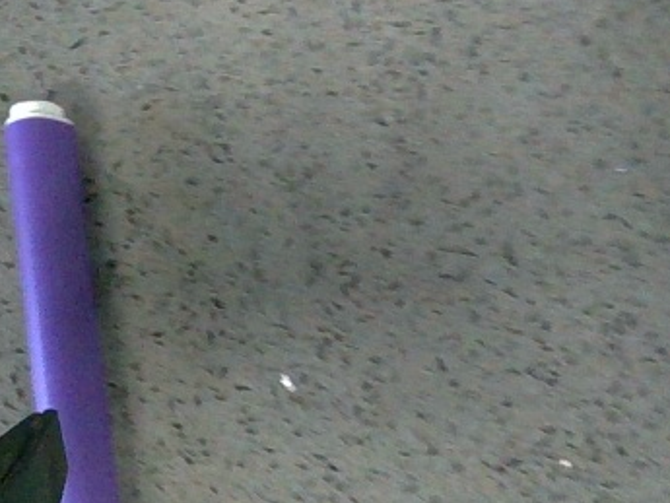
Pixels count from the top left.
Estimate the true distance between pixel x=325, y=356 and the purple pen at x=65, y=368. [mm]
57 millimeters
Depth of the purple pen at x=65, y=368 from the viewer? [mm]
162 millimeters
Is pixel x=379, y=121 less than 100 millimeters from the camera?
No
What is the distance between the camera and pixel x=16, y=100? [mm]
183 millimeters
Along the viewing direction, how far away is pixel x=232, y=381? [mm]
172 millimeters
How far away does pixel x=228, y=282 sit from the point where this was shot? [mm]
176 millimeters
is the camera less than 270 millimeters away from pixel x=653, y=426
Yes
